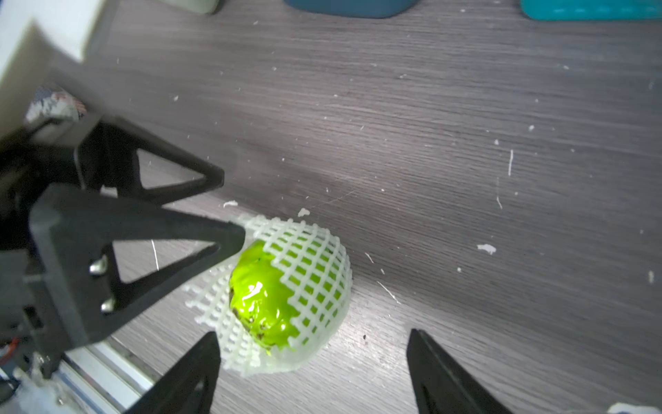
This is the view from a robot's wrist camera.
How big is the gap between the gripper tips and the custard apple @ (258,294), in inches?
Approximately 1.6 inches
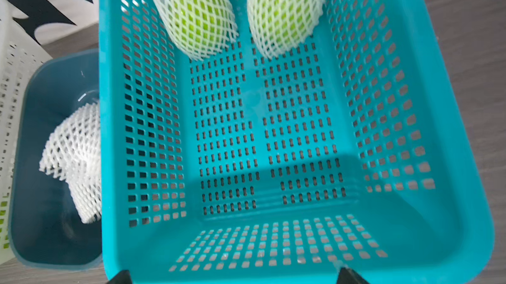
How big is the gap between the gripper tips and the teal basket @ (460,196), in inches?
Approximately 5.1 inches
